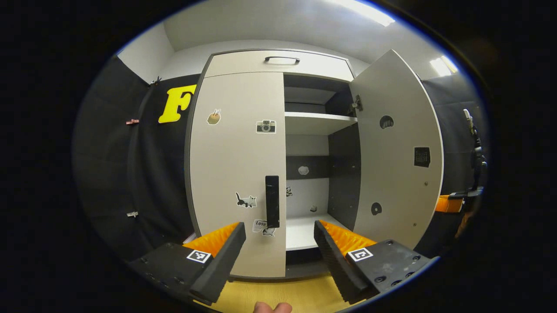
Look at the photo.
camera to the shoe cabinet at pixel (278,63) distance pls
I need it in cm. 34.0cm
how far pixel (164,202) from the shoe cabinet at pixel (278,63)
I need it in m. 0.998m
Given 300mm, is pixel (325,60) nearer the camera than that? Nope
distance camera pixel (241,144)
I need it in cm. 31.9cm
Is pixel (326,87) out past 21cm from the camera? Yep
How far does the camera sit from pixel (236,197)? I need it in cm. 31.4cm
